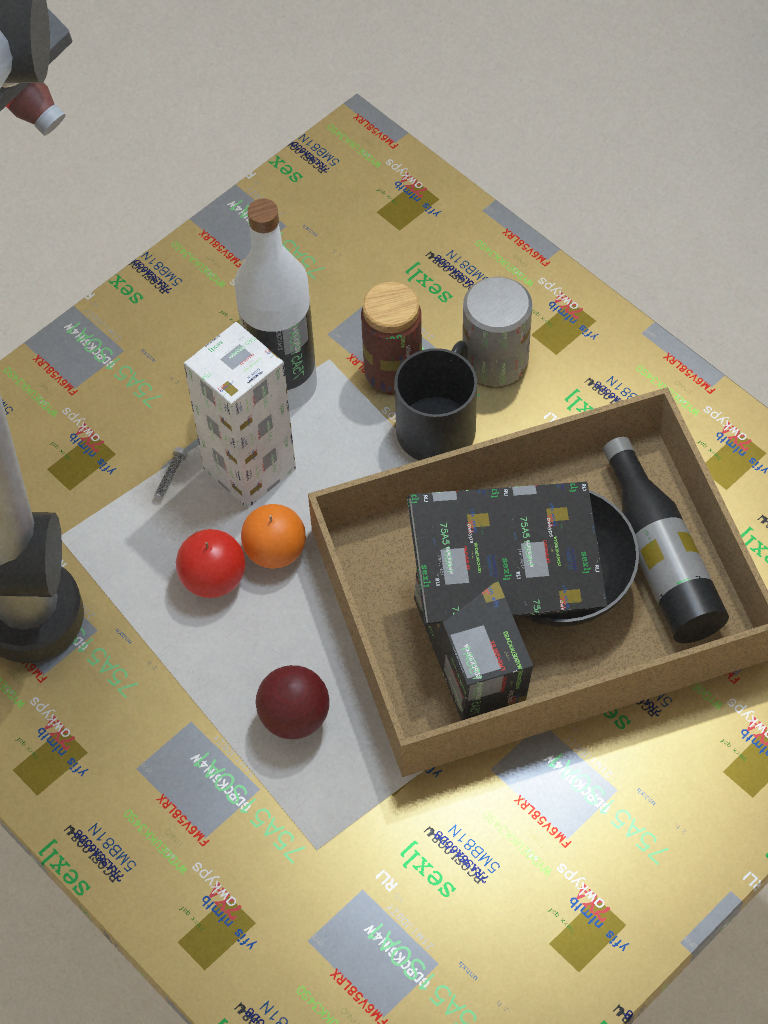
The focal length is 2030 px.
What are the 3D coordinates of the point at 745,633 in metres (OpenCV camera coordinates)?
(0.356, 0.120, 2.002)

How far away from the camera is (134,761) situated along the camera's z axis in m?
2.030

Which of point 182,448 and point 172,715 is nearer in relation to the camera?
point 172,715

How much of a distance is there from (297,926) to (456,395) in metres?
0.617

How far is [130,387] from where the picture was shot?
7.413ft

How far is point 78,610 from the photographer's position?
2.083 metres

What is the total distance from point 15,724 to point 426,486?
19.36 inches

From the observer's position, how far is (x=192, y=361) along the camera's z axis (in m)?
2.026

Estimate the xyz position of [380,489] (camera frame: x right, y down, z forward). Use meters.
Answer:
(-0.004, -0.024, 2.123)

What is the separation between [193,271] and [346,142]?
25.8 cm

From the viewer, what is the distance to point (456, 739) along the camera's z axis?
77.90 inches

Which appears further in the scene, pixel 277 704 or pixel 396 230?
pixel 396 230

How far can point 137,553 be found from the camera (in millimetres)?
2151

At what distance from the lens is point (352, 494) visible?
211.3 cm

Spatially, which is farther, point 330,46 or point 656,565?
point 330,46

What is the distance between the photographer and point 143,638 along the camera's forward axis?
209.9 centimetres

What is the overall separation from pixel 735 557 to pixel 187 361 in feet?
1.939

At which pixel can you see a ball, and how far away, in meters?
[292, 702], 1.981 meters
